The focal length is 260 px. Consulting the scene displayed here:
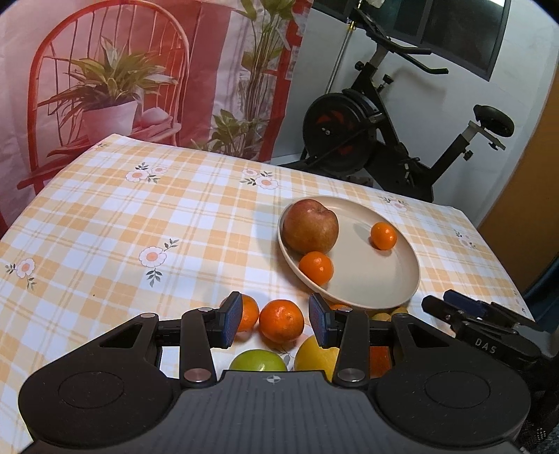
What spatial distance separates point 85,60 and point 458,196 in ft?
5.44

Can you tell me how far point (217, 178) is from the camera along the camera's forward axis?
40.7cm

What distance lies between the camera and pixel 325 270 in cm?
26.0

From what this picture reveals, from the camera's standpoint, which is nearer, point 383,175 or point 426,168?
point 426,168

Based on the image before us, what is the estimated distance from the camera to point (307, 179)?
0.47 m

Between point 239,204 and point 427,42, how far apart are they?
1.63 metres

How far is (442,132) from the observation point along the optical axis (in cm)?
112.4

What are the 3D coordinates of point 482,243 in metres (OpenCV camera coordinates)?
(0.488, 0.016, 0.466)

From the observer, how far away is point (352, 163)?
1341mm

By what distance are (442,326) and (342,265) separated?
0.16 metres

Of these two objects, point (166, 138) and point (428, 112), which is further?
point (428, 112)

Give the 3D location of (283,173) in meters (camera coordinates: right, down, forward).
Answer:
(0.019, -0.116, 0.469)

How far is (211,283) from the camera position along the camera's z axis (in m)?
0.26

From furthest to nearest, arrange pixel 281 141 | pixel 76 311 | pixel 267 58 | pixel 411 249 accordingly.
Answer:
pixel 281 141, pixel 267 58, pixel 411 249, pixel 76 311

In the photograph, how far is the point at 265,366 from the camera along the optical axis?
16.5 cm

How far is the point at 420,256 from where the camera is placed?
1.215 feet

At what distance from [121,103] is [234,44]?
0.37 metres
